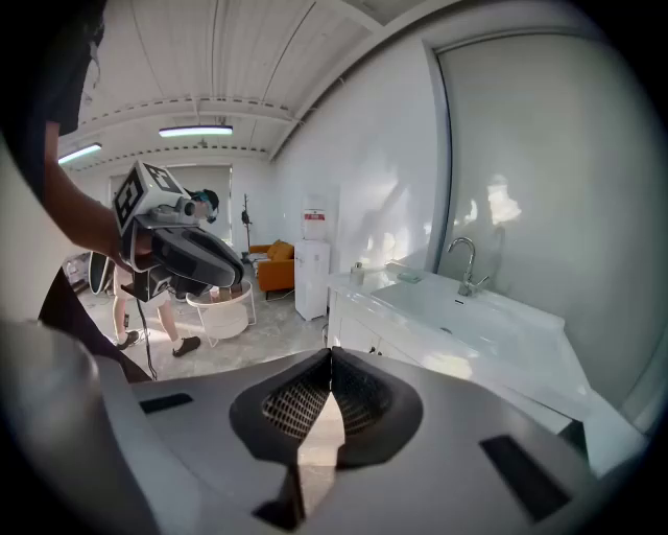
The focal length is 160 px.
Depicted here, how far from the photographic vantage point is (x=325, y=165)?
157.6 cm

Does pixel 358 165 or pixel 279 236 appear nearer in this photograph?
pixel 358 165

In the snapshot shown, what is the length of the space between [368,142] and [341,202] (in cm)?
56.4

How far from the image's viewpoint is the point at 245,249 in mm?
3571

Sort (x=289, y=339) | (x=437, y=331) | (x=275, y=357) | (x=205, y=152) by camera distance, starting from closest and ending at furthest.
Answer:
(x=437, y=331) → (x=275, y=357) → (x=289, y=339) → (x=205, y=152)

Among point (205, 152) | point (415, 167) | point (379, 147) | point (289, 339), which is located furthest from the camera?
point (205, 152)

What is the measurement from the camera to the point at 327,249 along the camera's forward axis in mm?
1585

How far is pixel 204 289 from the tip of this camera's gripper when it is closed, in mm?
184

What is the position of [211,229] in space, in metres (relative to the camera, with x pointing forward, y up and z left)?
(3.241, 0.975, 3.007)

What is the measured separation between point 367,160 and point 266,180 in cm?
332.5

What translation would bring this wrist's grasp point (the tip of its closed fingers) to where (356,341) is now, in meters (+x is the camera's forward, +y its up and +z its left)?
(0.565, -0.273, -0.109)

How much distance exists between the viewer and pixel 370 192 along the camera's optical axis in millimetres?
1113

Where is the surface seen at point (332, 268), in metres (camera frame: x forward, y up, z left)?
(1.656, 0.011, 0.016)

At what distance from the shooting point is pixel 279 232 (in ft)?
10.918

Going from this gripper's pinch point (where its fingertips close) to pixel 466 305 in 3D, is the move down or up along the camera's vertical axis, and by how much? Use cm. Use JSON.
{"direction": "down", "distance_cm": 10.4}

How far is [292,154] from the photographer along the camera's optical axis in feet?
7.788

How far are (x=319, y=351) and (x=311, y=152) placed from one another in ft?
7.789

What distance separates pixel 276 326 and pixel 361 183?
1574 mm

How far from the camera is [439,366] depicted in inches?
13.87

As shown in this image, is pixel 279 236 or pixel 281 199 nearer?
pixel 281 199

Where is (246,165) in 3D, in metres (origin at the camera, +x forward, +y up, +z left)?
(3.183, 2.547, 2.142)

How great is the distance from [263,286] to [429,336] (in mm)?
1956

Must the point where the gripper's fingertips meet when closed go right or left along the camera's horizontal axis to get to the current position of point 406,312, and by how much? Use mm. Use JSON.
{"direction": "right", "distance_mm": 227}

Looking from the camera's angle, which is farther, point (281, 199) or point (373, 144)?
point (281, 199)

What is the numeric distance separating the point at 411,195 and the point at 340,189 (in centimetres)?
76.0

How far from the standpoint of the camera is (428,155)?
0.699 metres

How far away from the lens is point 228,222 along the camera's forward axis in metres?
3.408
